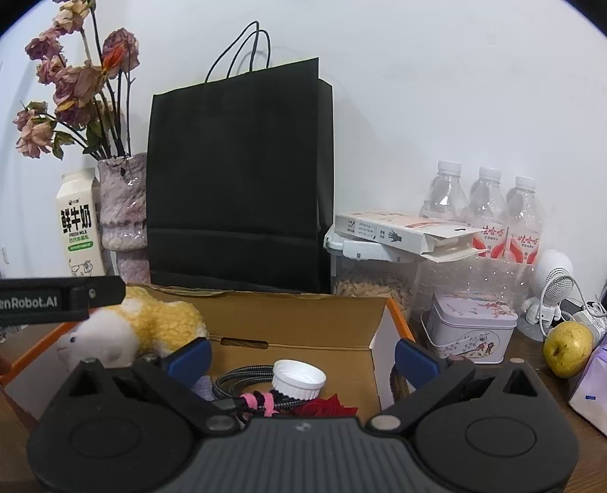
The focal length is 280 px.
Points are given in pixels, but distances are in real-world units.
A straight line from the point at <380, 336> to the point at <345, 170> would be 23.2 centimetres long.
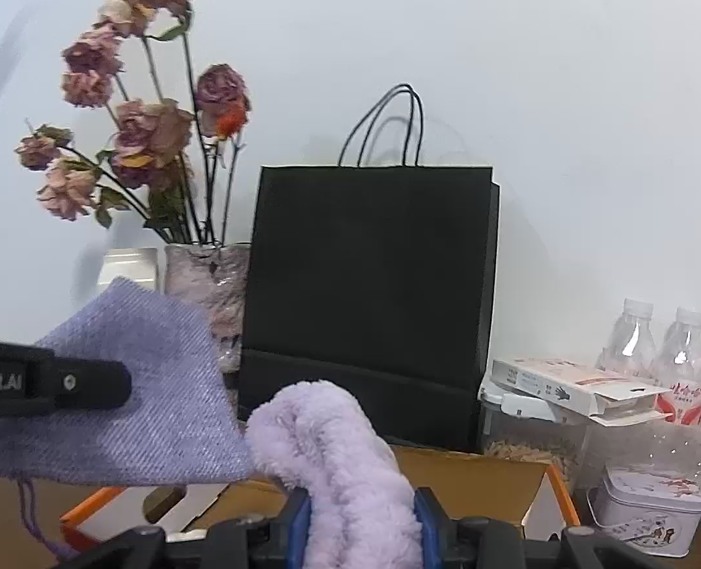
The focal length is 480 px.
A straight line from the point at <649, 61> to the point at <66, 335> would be 60.0 centimetres long.
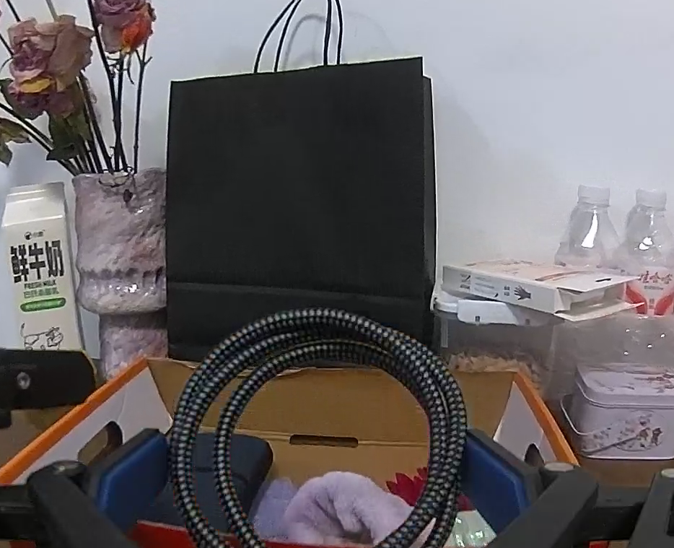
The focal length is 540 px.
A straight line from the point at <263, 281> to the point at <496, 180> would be 25.2 centimetres long.
